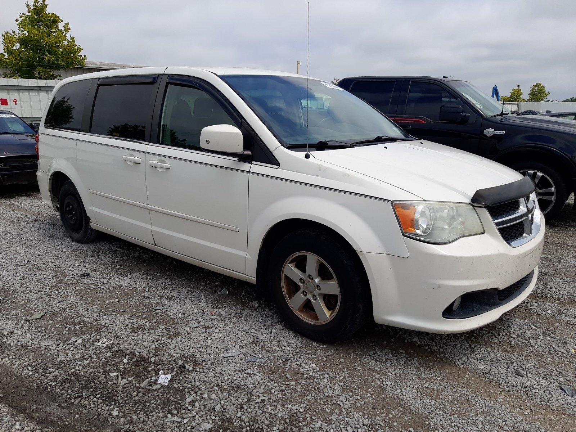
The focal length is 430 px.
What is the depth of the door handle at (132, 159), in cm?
339.1
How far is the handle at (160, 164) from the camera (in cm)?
316.5
